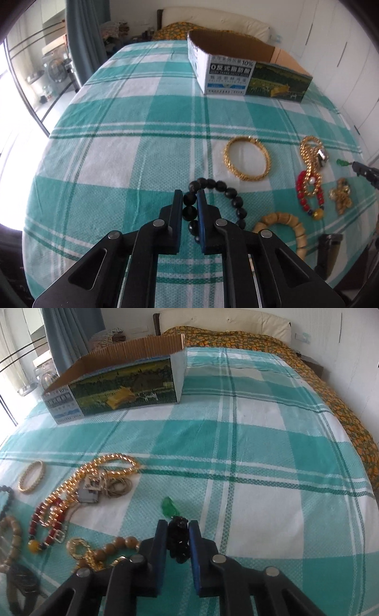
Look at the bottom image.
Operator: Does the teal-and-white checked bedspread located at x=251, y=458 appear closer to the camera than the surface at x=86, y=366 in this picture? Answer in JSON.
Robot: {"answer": true}
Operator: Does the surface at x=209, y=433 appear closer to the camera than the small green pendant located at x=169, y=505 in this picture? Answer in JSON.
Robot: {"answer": false}
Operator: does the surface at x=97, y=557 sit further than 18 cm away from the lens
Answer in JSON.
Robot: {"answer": false}
